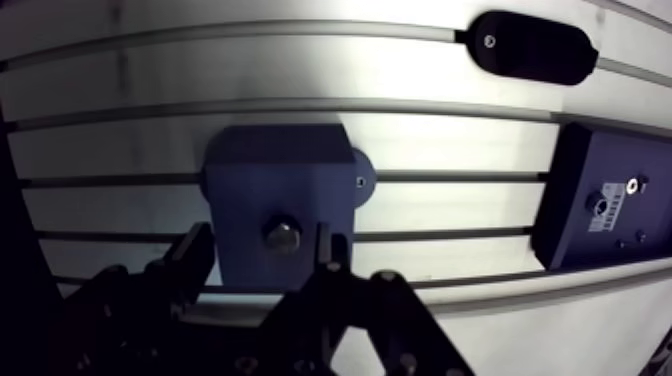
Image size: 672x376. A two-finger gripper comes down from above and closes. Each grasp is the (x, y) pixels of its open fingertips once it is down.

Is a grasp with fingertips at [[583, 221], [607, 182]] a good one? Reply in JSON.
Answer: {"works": true}

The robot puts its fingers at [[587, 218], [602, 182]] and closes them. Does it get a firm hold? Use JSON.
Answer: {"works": true}

